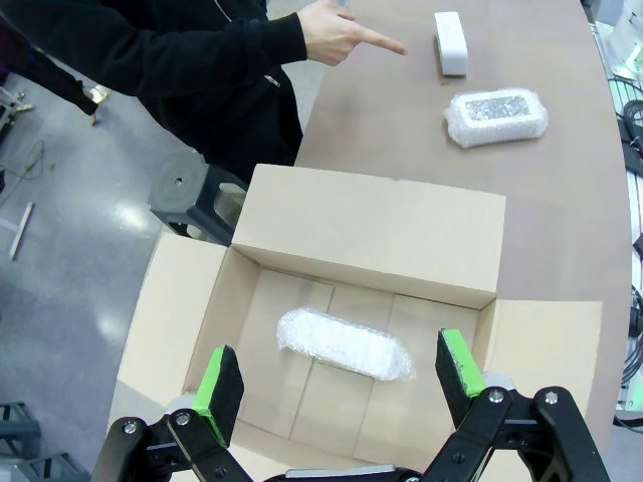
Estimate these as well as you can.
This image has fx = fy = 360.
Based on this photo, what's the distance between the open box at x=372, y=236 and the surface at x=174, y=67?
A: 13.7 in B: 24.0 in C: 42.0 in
A

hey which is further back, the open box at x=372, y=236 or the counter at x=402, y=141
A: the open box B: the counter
B

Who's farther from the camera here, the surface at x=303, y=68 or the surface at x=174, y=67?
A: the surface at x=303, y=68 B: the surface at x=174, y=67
A

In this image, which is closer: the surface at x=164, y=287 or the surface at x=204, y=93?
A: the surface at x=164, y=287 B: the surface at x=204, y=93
A

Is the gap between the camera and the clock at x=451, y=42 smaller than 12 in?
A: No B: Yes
A

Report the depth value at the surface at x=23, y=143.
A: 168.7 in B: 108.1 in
B

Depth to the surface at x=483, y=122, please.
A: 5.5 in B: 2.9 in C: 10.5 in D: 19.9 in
D

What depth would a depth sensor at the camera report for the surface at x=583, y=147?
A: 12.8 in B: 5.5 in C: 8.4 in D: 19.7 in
D

